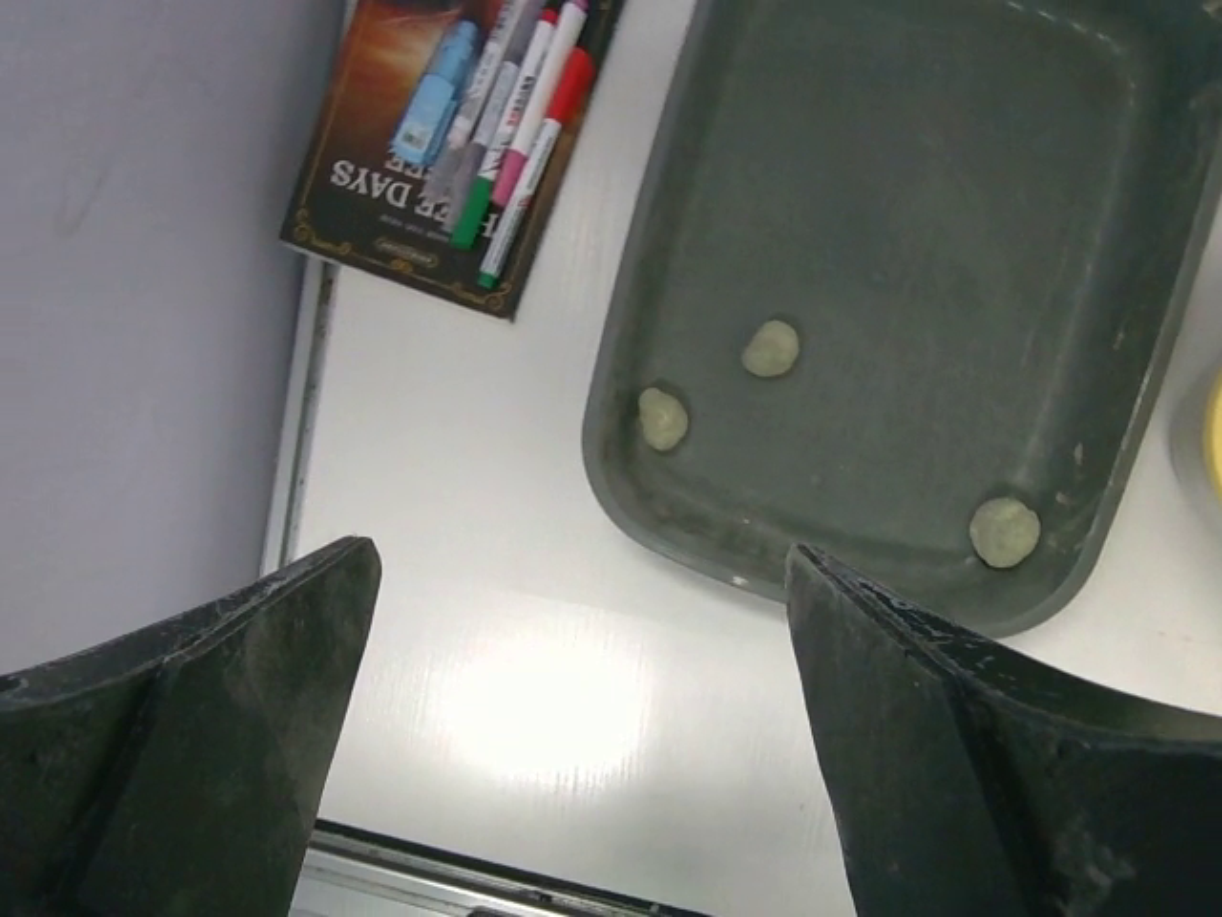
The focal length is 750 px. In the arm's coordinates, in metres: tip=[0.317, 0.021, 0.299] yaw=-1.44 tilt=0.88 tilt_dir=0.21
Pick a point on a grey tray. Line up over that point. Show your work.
Grey tray: at (965, 190)
Spot straight below the gripper: (672, 497)
Error right in the image: about 0.162 m
Error up in the image: about 0.168 m
Image right, in the arm's axes = (cos(yaw), sin(yaw)) = (cos(-1.44), sin(-1.44)) = (0.130, -0.991)
Image up, in the arm's axes = (-sin(yaw), cos(yaw)) = (0.991, 0.130)
Move = error right * image right + error up * image up = 0.162 * (0.130, -0.991) + 0.168 * (0.991, 0.130) = (0.188, -0.139) m
Goal = tip + move = (0.317, 0.021) + (0.188, -0.139) = (0.505, -0.118) m
Distance to move = sqrt(0.188^2 + (-0.139)^2) = 0.234 m
Already lined up (within 0.02 m)? 0.234 >= 0.02, so no
